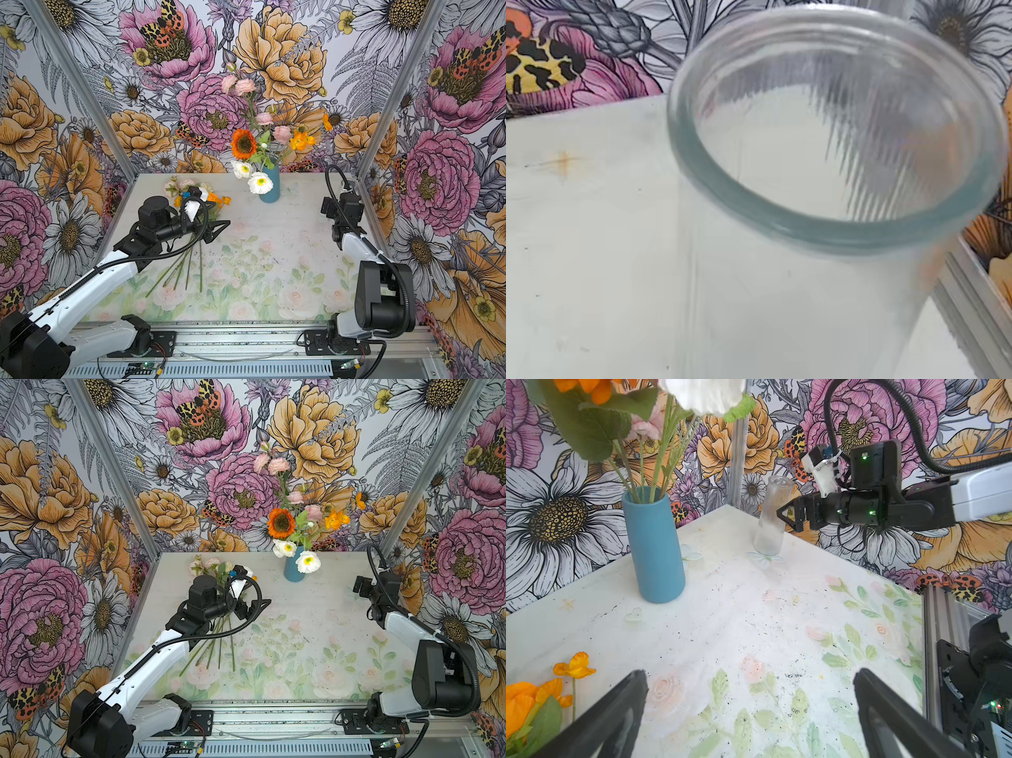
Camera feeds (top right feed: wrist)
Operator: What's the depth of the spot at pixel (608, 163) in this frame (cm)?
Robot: Its depth is about 37.0 cm.
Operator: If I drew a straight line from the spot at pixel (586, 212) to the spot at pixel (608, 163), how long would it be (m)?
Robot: That's roughly 0.044 m.
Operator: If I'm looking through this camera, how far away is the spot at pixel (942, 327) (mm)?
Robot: Roughly 308 mm from the viewpoint.
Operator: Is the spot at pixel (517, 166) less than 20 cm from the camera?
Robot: no
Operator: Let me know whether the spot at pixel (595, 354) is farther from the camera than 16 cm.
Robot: yes
